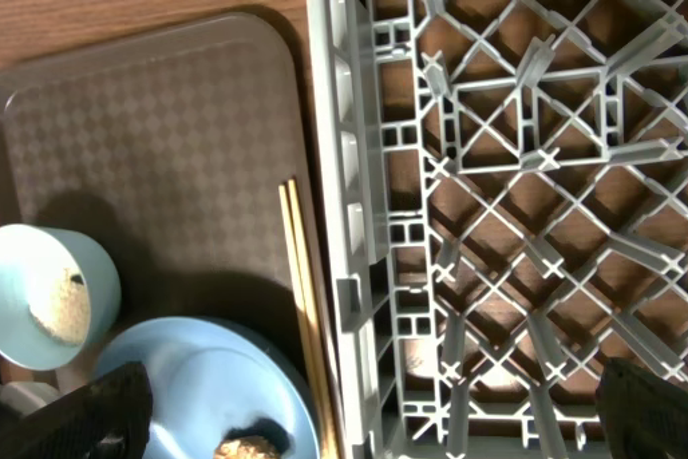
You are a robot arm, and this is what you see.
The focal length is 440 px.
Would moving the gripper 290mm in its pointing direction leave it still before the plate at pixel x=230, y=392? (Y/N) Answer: N.
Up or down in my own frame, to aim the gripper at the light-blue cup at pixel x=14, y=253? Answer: Down.
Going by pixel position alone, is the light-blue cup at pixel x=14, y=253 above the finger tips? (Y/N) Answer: Y.
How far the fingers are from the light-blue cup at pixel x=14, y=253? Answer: 397mm.
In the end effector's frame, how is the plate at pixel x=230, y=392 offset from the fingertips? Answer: 126mm to the left, 200mm down, 207mm forward.
